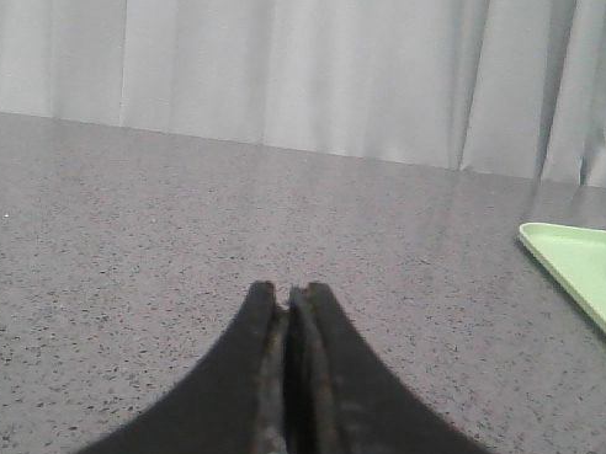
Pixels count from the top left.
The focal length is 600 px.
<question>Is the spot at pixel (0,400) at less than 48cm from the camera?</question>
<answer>yes</answer>
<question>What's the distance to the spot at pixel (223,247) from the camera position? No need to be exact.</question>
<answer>44cm</answer>
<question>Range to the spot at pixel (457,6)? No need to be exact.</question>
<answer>72cm</answer>
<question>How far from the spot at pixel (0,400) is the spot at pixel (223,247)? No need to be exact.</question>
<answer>20cm</answer>
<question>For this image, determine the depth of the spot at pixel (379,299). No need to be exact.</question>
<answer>39cm</answer>
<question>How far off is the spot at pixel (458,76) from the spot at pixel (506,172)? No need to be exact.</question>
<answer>14cm</answer>
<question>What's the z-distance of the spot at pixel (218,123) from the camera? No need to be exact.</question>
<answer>76cm</answer>
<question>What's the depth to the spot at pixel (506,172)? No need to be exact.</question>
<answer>79cm</answer>
